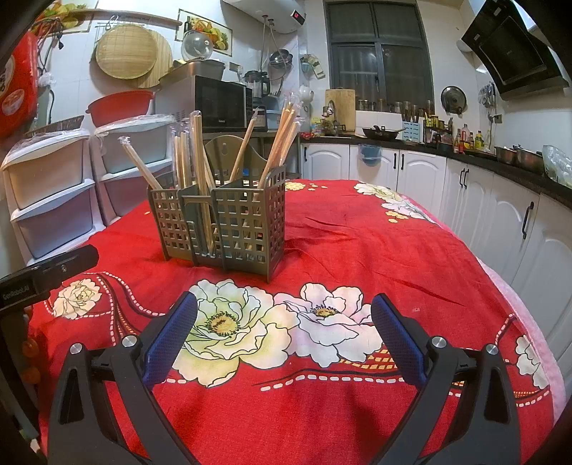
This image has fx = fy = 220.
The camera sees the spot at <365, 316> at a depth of 18.4cm.
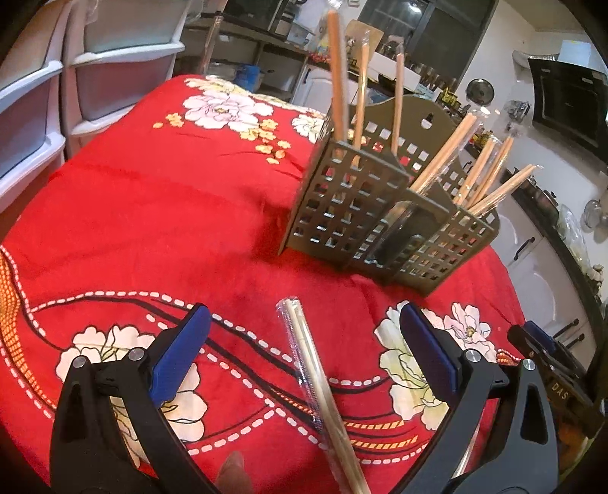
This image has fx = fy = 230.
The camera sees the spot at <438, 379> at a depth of 6.8cm.
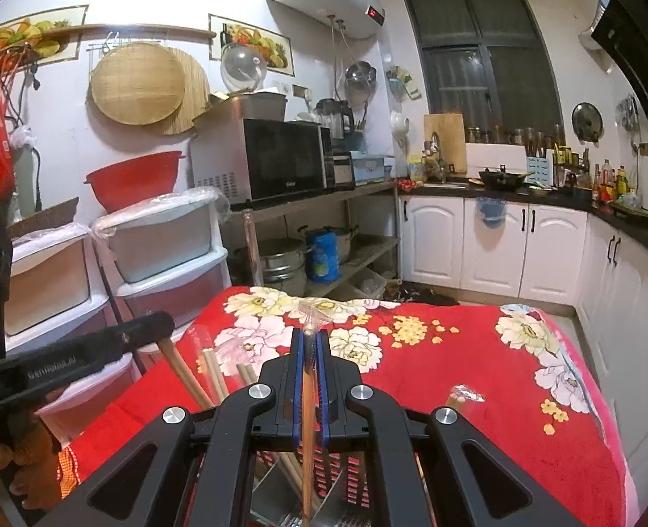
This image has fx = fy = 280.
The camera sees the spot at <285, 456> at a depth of 17.2cm.
